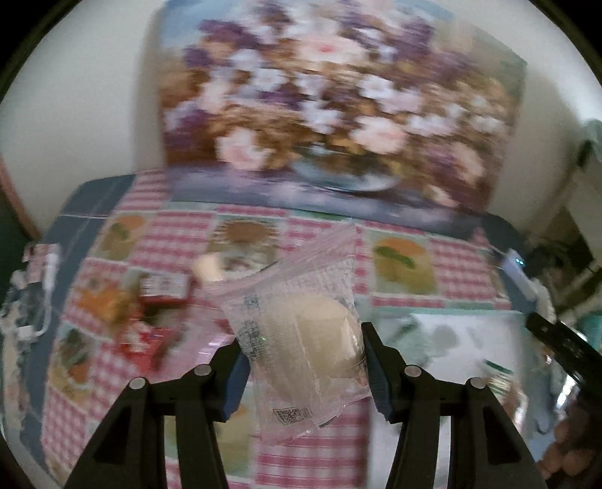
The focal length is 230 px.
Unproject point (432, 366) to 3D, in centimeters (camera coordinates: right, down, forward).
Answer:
(16.7, 13.3, 24.6)

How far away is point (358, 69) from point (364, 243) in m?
0.27

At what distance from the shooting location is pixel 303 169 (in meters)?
0.33

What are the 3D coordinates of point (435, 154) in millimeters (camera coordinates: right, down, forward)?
(203, -170, 288)

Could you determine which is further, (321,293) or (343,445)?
(343,445)

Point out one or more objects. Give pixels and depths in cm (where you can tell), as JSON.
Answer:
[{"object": "clear-wrapped pale cake", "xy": [301, 335]}, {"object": "white tray", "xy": [470, 339], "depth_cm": 26.6}, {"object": "small cream cup", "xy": [209, 267], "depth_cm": 27.4}, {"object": "white cable", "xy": [47, 286]}, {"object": "large flower painting", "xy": [331, 113], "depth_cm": 27.1}]

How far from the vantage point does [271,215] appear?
14.64 inches

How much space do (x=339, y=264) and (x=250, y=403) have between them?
202 millimetres

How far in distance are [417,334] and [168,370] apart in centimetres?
28.2

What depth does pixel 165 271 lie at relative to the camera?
11.75 inches

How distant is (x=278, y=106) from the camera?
269mm

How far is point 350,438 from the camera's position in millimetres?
200

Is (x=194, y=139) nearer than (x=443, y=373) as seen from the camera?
No

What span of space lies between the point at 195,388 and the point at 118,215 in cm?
47.9

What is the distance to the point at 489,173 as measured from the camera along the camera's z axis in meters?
0.28

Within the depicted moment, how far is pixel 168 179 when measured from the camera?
0.35 m

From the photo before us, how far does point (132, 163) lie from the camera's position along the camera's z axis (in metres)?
0.42

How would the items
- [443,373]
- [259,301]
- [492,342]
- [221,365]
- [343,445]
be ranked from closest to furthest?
[221,365] → [259,301] → [343,445] → [443,373] → [492,342]
